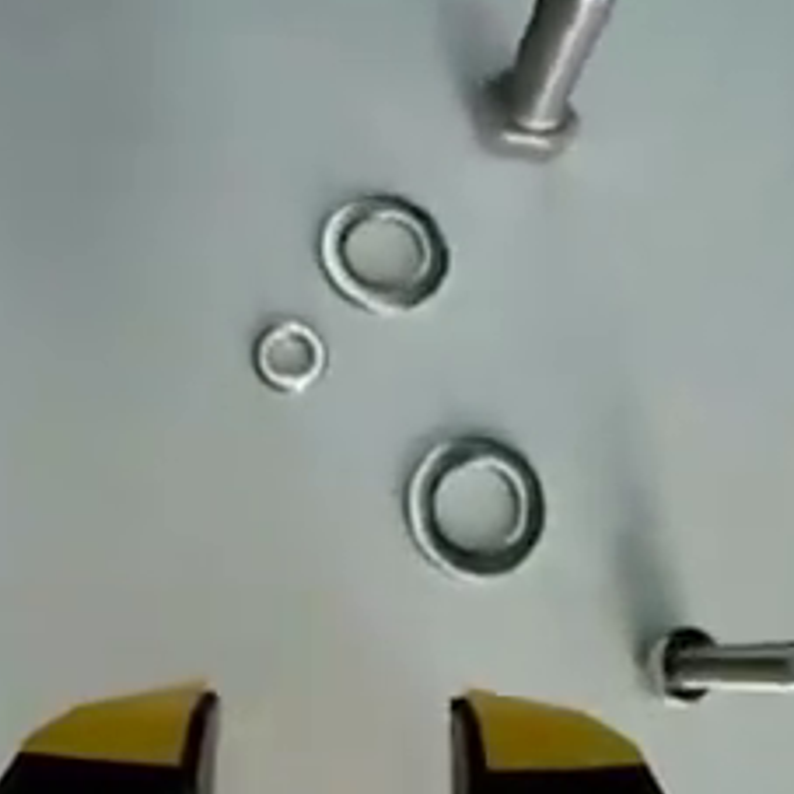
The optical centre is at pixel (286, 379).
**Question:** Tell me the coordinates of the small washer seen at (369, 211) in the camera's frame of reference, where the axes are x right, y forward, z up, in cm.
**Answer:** (1.9, 20.2, 4.5)

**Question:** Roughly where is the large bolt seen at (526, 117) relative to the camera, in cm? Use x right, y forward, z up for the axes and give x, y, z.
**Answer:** (6.5, 20.0, 7.5)

